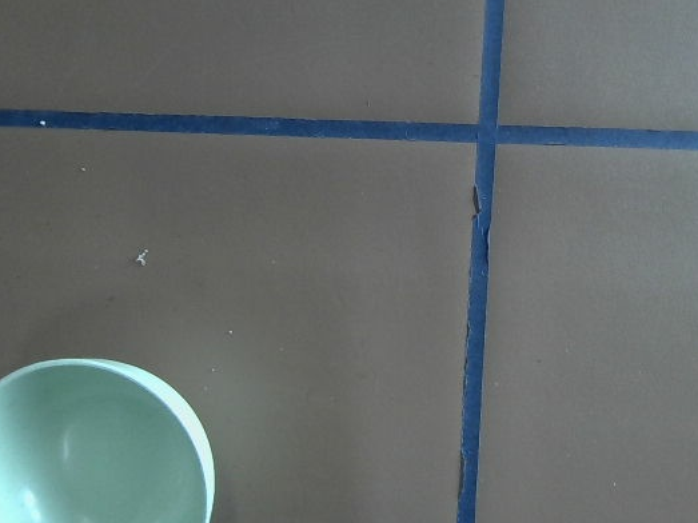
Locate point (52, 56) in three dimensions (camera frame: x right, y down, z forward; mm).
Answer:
(-169, -117, 357)

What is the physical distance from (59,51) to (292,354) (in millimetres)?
218

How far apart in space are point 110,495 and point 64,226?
157 mm

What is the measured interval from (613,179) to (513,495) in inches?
7.32

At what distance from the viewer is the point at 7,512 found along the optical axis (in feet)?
1.101

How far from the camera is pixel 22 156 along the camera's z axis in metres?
0.363

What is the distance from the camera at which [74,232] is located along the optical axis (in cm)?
36.4

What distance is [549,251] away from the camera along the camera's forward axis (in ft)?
1.106

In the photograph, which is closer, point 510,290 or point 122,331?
point 510,290

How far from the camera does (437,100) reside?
0.337 m

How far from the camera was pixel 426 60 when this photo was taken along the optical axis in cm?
33.6

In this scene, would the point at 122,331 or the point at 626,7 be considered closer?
the point at 626,7

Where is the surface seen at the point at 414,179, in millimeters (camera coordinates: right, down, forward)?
(36, -46, 342)

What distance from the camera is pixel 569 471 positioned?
34.5 cm

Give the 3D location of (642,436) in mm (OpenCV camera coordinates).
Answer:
(164, 98, 339)

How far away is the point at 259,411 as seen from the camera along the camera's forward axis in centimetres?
36.1

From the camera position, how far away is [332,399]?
35.6cm

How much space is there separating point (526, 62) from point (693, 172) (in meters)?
0.109

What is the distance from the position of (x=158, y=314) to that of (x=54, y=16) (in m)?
0.179

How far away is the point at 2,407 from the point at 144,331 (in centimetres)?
7.9
